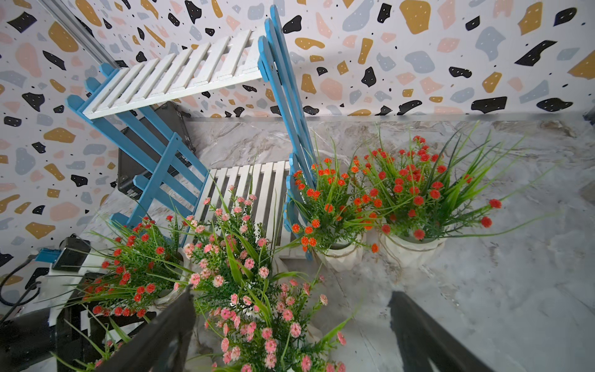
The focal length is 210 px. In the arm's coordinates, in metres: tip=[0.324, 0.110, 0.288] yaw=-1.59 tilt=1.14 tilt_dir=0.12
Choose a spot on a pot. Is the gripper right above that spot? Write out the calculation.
Pot: pixel (407, 251)
Going straight down, the gripper lands at: (333, 330)
Error right in the image ≈ 0.099 m
Error up in the image ≈ 0.088 m
Image right, in the arm's axes = (cos(yaw), sin(yaw)) = (cos(-1.59), sin(-1.59)) = (-0.019, -1.000)
Image up, in the arm's axes = (-sin(yaw), cos(yaw)) = (1.000, -0.019)
Move = error right × image right + error up × image up = 0.099 × (-0.019, -1.000) + 0.088 × (1.000, -0.019) = (0.086, -0.101) m
New position = tip + move = (0.324, 0.110) + (0.086, -0.101) = (0.410, 0.009) m
Distance to move = √(0.086² + (-0.101)²) = 0.133 m
Lined up (within 0.02 m)? 0.133 ≥ 0.02, so no
